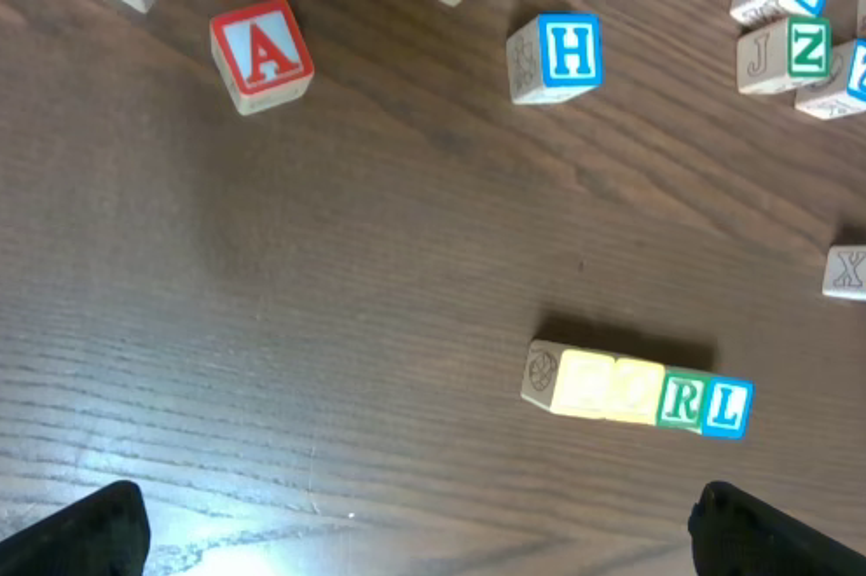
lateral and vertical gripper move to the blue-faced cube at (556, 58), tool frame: 6.1 cm right / 6.5 cm up
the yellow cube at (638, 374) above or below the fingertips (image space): above
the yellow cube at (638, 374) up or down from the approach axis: down
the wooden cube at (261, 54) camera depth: 20.4 cm
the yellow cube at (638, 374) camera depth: 27.0 cm
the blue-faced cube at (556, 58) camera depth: 24.0 cm
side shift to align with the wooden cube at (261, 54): 5.5 cm left
